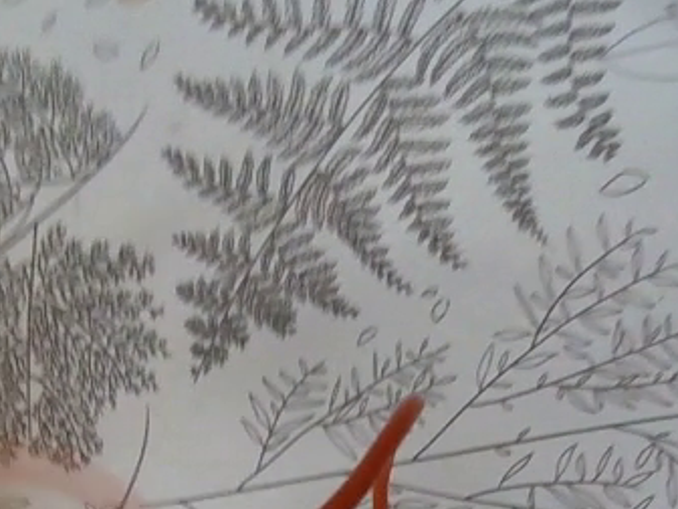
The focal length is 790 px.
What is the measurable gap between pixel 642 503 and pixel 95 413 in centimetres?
12.3

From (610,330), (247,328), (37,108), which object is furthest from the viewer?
(37,108)

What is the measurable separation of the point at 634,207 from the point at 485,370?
4.6cm

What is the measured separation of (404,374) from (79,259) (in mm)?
84

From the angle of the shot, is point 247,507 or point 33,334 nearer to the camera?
point 247,507

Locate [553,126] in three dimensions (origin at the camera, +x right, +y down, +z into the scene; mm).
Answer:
(46, -27, 169)

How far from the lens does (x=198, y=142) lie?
19.1 cm

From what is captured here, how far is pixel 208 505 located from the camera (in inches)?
6.82

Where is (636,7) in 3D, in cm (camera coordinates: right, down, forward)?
(6.4, -5.2, 16.9)

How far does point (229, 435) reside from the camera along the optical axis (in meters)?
0.175

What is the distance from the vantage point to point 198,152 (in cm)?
19.1

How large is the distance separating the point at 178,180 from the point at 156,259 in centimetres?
1.9

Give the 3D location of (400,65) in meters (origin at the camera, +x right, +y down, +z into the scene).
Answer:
(0.014, -0.042, 0.181)

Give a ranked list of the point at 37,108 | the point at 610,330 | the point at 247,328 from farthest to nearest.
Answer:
1. the point at 37,108
2. the point at 247,328
3. the point at 610,330

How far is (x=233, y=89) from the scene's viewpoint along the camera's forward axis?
191 millimetres

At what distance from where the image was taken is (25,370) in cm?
19.2

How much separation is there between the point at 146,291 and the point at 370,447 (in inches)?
2.54

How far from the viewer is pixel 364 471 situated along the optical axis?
16.4cm

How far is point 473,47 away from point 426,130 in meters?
0.021

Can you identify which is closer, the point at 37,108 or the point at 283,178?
the point at 283,178

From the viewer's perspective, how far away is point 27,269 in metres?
0.197

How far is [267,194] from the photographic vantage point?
184 mm

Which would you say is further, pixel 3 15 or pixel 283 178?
pixel 3 15
